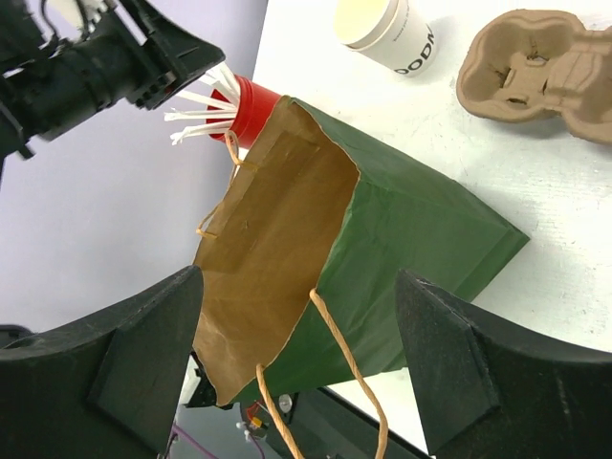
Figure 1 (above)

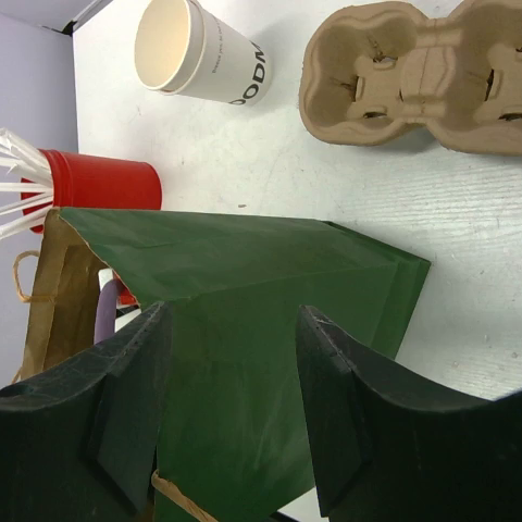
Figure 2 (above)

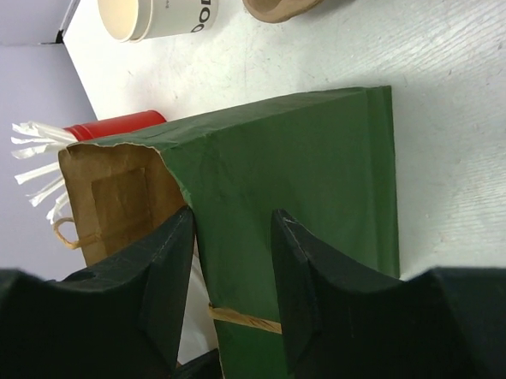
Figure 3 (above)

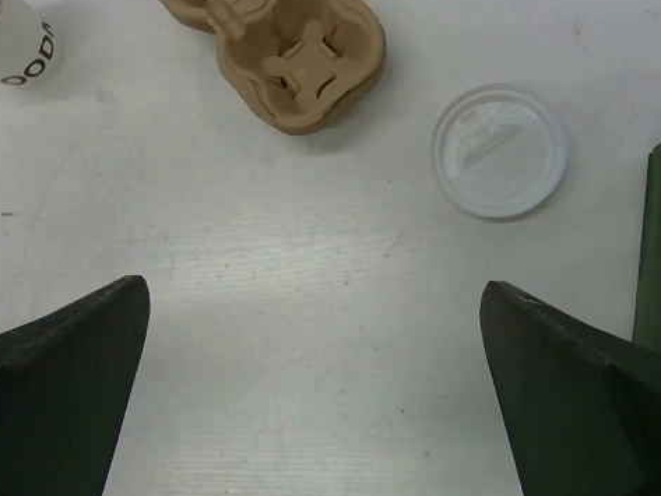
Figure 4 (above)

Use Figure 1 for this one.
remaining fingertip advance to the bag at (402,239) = 0.074 m
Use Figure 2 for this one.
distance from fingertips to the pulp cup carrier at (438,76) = 0.244 m
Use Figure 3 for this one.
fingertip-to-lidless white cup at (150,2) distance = 0.295 m
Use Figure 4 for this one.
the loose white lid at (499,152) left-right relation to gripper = right
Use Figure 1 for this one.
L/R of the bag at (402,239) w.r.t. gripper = right
